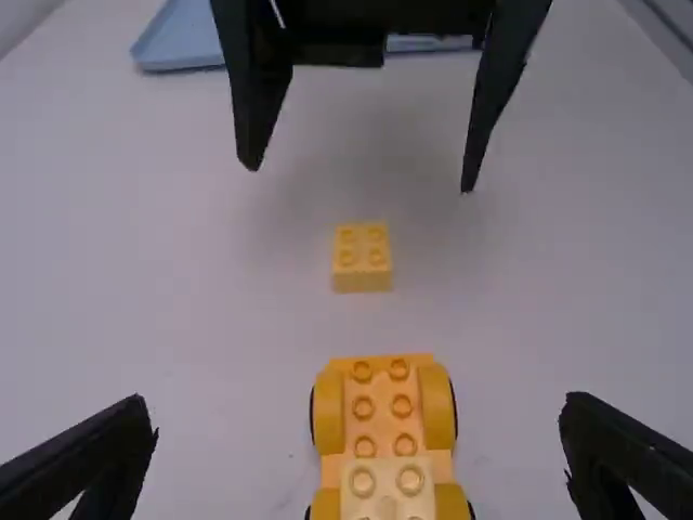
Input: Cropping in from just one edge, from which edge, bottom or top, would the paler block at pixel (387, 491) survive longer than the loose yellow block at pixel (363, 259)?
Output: Top.
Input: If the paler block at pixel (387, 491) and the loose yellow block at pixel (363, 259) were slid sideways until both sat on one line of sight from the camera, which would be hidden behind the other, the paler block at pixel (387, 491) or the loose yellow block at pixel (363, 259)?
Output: The loose yellow block.
